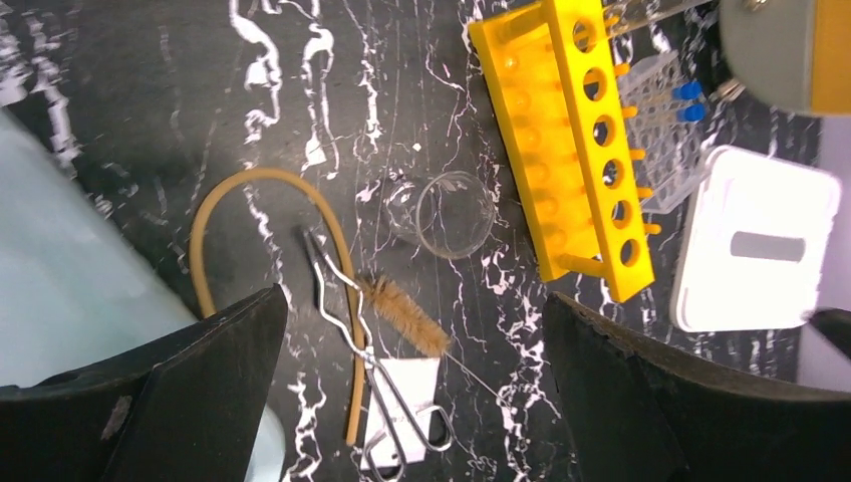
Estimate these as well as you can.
Query: Turn this picture through a full turn: is the amber rubber tube @ <264, 173> then on the right or left of it? Answer in JSON.
Result: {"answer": "left"}
Query: Would the yellow rack @ <598, 226> appear on the right or left if this photo were shown unmirrored? Answer in JSON.
Result: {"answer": "right"}
